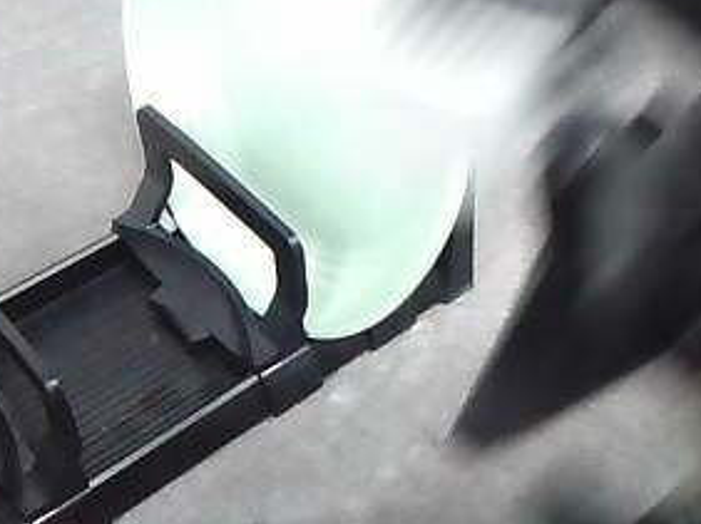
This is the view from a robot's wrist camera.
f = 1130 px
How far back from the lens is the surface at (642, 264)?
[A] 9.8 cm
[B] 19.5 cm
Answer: B
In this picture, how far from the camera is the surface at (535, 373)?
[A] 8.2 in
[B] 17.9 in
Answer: A
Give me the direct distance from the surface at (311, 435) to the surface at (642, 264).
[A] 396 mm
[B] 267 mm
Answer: B
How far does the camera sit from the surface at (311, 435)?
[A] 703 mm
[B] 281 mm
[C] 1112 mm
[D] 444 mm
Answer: D
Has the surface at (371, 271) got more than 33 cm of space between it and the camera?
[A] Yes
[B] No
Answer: A
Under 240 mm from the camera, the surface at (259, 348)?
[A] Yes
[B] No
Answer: B
